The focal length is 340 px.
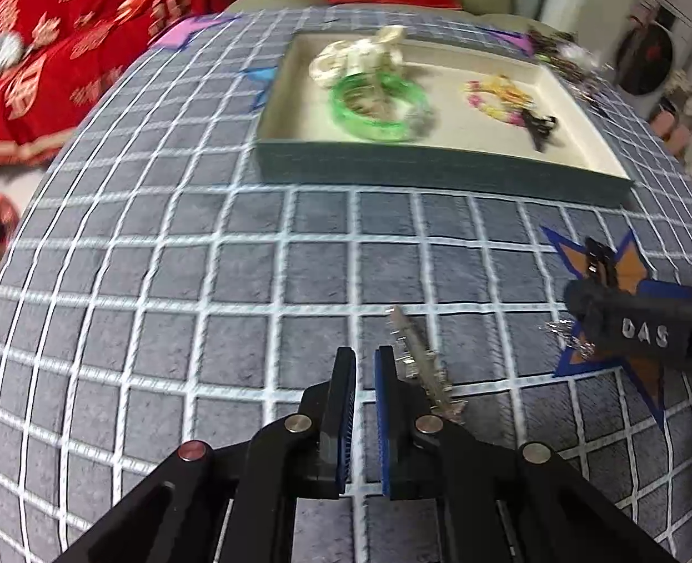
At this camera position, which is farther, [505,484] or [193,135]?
[193,135]

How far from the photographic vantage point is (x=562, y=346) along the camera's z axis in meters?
0.162

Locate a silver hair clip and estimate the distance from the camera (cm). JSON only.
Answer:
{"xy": [422, 362], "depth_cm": 15.8}

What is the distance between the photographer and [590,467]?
0.414ft

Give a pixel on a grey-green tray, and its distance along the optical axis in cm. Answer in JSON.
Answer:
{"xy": [419, 167], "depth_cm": 19.9}

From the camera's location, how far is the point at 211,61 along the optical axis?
317mm

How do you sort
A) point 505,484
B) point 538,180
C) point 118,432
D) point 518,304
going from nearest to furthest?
point 505,484 < point 118,432 < point 518,304 < point 538,180

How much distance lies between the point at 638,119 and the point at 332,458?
0.597 meters

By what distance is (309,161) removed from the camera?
0.196 meters

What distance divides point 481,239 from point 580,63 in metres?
0.431

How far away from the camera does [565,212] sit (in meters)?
0.214

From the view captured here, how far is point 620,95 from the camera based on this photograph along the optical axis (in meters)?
0.375

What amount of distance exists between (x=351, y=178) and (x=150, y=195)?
14.1cm

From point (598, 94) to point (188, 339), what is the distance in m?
0.594

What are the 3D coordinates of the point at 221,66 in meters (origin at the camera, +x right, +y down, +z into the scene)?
(-0.142, -0.235, 0.308)

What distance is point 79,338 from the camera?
0.503 ft

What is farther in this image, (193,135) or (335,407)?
(193,135)

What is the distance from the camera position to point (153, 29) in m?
0.660

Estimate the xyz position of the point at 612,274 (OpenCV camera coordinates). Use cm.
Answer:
(18.3, -0.3, 18.4)
